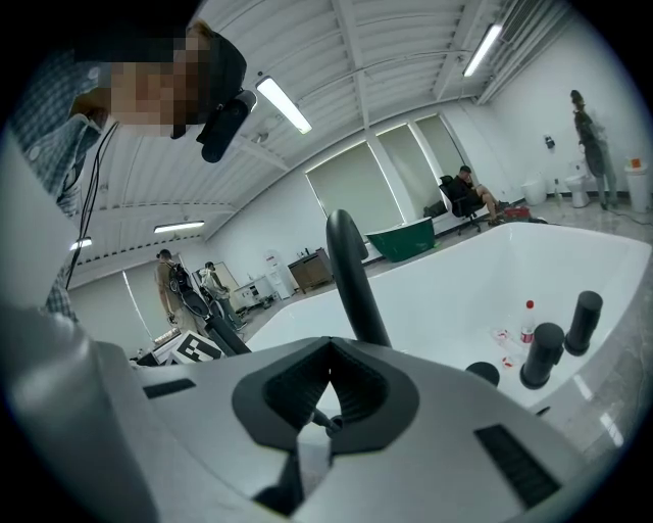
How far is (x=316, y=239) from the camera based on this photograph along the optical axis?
358.6 cm

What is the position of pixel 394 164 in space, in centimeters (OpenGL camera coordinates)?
(141.4, 206.8, -285.1)

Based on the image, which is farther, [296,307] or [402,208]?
[402,208]

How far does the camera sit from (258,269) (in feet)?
13.606

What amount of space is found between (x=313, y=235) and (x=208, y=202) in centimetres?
267.0

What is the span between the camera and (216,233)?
4.245 meters

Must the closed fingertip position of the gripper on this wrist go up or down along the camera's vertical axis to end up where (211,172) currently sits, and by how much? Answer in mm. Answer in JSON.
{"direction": "up", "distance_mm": 1681}

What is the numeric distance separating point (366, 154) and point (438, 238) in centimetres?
237.1

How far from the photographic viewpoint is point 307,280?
3.301 metres

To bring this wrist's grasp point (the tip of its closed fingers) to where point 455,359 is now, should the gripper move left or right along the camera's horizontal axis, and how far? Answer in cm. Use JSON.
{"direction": "right", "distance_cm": 64.1}

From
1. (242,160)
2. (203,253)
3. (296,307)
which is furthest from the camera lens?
(203,253)

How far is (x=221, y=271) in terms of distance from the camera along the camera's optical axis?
423.1cm

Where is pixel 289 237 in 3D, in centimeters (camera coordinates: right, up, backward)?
(-98.7, 57.8, -372.5)

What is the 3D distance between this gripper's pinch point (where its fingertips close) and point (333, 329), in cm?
84.8

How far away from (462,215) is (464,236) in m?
0.417

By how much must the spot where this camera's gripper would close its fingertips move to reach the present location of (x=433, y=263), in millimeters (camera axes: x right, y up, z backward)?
(528, 41, -575)

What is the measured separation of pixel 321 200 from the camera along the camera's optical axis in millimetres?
3420

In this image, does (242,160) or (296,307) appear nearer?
(296,307)

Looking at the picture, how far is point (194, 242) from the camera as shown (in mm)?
3896

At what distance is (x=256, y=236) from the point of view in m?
3.925

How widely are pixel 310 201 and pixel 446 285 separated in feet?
10.849

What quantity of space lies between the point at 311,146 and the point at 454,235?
342.7cm

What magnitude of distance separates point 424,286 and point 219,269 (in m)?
5.248

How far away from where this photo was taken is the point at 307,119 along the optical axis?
2.074 metres

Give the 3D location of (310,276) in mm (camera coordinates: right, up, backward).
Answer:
(-390, -336, -3257)

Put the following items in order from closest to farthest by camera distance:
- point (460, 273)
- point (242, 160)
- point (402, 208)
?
1. point (460, 273)
2. point (242, 160)
3. point (402, 208)
